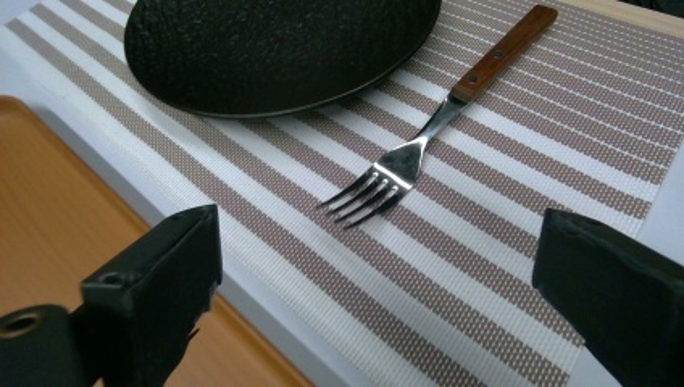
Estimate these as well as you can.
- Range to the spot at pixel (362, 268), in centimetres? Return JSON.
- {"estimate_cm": 16.3}
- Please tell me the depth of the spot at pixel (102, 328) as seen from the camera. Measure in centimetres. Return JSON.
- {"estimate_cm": 6.0}
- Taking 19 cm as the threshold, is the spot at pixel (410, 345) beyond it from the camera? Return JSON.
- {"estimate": false}
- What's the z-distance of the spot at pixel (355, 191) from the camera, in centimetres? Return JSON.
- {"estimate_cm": 18.3}
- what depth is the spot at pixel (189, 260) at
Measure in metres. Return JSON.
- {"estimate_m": 0.077}
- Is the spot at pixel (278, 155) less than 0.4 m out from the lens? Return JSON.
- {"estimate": true}
